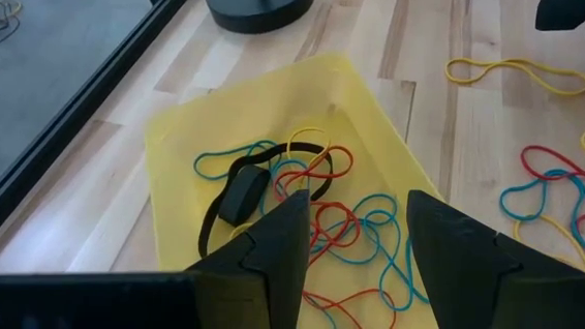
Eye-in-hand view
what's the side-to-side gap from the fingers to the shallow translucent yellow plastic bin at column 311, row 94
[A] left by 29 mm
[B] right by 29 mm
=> [A] left by 29 mm
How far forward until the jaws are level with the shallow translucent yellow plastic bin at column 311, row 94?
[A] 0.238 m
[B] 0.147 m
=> [A] 0.238 m
